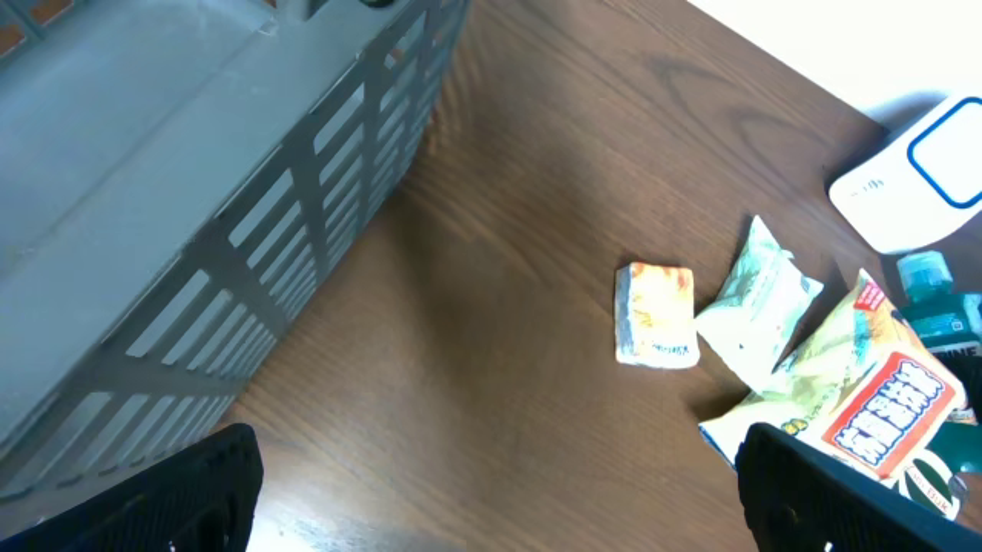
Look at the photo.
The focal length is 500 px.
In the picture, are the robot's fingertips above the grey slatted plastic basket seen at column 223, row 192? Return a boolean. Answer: false
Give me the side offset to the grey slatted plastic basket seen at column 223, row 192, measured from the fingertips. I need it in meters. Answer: left: 0.046m
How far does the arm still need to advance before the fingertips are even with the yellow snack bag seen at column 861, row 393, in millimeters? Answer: approx. 204mm
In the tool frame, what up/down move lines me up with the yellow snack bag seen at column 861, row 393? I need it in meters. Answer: down: 0.152m
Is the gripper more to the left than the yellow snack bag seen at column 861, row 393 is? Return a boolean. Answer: true
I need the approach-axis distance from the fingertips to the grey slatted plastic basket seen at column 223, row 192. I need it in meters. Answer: approx. 0.012m
